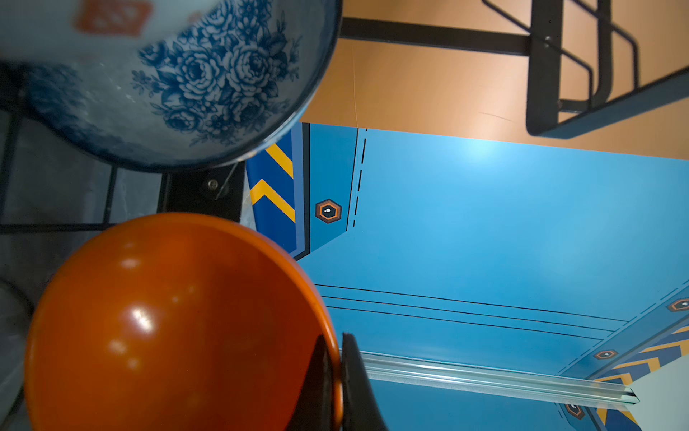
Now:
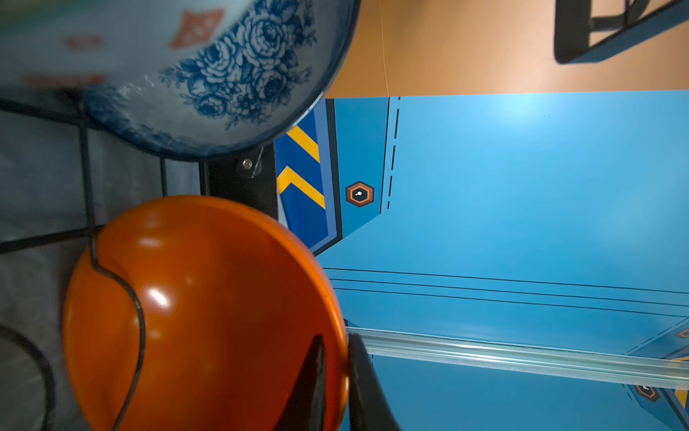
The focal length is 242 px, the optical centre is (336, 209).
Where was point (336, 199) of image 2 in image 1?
[306, 214]
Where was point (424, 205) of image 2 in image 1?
[385, 226]
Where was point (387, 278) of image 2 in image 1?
[350, 294]
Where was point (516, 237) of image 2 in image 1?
[463, 260]
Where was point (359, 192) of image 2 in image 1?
[327, 209]
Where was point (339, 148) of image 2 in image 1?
[312, 167]
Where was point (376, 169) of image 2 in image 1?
[345, 189]
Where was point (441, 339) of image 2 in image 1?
[399, 358]
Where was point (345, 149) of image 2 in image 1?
[317, 169]
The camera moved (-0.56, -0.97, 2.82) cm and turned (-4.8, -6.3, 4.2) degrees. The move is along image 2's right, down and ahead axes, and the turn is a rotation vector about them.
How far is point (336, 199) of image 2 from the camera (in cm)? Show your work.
Same point in image 1: (306, 214)
Lens distortion: small
With the camera's turn undone = (306, 214) rotated by (4.8, 6.3, -4.2) degrees = (332, 195)
Disparity in x = 332 - 336 = -4 px, too small to triangulate
Depth by eye: about 38.4 cm
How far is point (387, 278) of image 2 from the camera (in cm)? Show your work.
Same point in image 1: (350, 294)
Lens distortion: small
With the camera's turn undone = (350, 294) rotated by (4.8, 6.3, -4.2) degrees = (382, 271)
Disparity in y = 271 - 278 = -7 px, too small to triangulate
Depth by eye: about 50.3 cm
